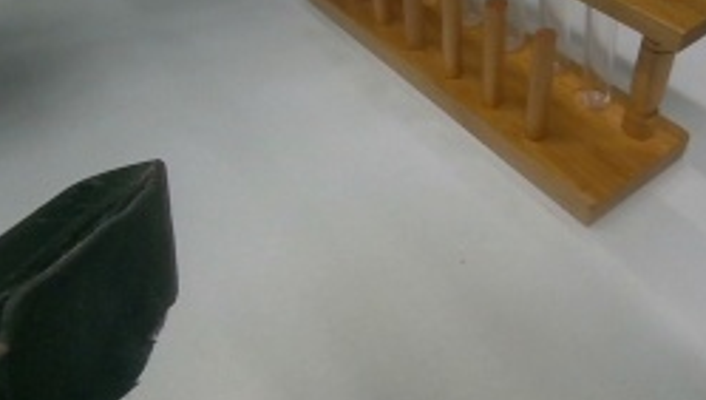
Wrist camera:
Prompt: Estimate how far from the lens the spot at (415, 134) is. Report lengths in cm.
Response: ~31 cm.

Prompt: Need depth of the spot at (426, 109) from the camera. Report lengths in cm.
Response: ~32 cm.

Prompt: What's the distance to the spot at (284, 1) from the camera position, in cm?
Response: ~40 cm.

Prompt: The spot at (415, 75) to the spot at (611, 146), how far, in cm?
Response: ~11 cm.

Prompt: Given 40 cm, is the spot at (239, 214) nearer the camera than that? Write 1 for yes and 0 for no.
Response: 1

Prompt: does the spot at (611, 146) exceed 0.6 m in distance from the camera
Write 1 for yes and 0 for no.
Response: 0

